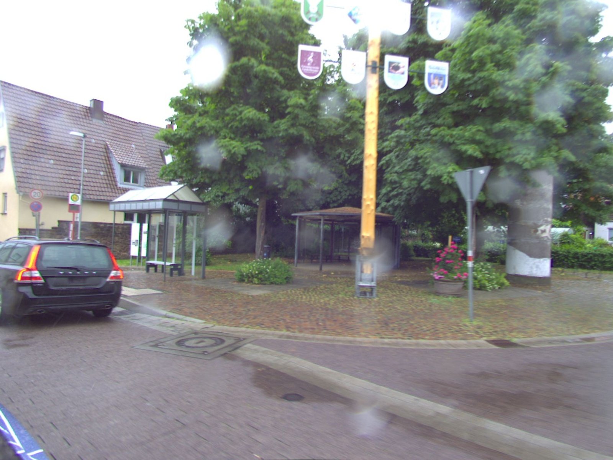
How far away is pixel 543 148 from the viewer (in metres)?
10.5

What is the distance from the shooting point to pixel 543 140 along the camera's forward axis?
1047cm

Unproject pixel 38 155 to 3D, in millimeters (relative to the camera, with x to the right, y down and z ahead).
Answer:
(-15773, -4248, 22524)

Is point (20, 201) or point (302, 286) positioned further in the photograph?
point (20, 201)

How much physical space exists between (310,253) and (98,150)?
1589 cm

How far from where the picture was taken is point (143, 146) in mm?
29098

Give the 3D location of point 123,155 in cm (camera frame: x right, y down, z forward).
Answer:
(-1272, -508, 2665)

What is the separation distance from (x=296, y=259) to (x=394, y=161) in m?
10.8

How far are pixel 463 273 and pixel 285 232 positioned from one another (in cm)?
1724

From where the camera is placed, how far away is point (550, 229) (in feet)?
42.3

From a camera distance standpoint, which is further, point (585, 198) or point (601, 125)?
point (585, 198)

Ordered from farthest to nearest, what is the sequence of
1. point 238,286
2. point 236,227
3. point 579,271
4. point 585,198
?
1. point 236,227
2. point 579,271
3. point 585,198
4. point 238,286

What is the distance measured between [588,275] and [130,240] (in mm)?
22845

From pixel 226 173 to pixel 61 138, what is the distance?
752 inches

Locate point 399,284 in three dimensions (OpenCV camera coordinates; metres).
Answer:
(2.99, 1.70, 12.24)

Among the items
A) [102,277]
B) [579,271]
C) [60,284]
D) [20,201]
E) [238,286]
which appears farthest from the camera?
[20,201]

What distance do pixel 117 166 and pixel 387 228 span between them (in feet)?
60.3

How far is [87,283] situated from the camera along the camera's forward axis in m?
6.31

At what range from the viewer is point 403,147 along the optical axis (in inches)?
540

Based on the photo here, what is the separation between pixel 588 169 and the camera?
629 inches

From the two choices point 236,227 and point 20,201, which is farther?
point 236,227

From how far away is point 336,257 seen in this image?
2346 centimetres

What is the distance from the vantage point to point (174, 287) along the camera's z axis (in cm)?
1068
